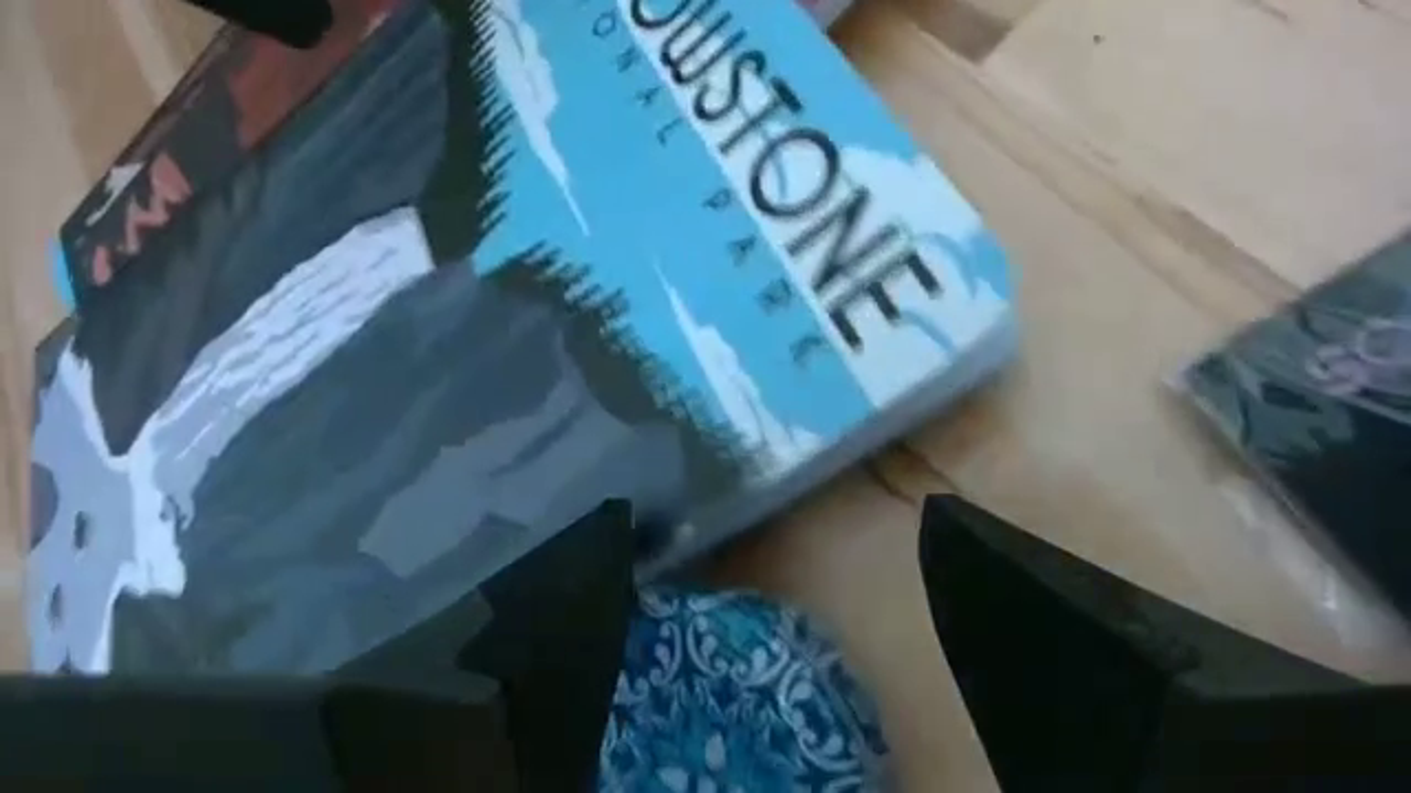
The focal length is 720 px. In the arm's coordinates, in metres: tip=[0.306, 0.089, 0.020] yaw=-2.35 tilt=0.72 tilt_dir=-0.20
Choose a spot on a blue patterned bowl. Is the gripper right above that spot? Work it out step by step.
Blue patterned bowl: pixel (717, 694)
Where the gripper would land: (833, 531)
Error right in the image: about -0.007 m
Error up in the image: about -0.025 m
Image right, in the arm's axes = (cos(yaw), sin(yaw)) = (cos(-2.35), sin(-2.35)) = (-0.703, -0.711)
Image up, in the arm's axes = (-sin(yaw), cos(yaw)) = (0.711, -0.703)
Move = error right * image right + error up * image up = -0.007 * (-0.703, -0.711) + (-0.025) * (0.711, -0.703) = (-0.013, 0.023) m
Target = tip + move = (0.306, 0.089) + (-0.013, 0.023) = (0.293, 0.112) m
Length of the move = sqrt((-0.013)^2 + 0.023^2) = 0.026 m
Lined up (within 0.02 m)? 0.026 >= 0.02, so no
